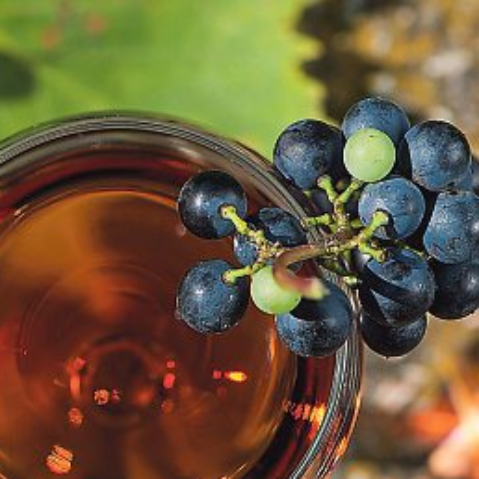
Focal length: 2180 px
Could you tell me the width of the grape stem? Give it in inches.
0.6 inches.
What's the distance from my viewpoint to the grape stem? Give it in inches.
10.6 inches.
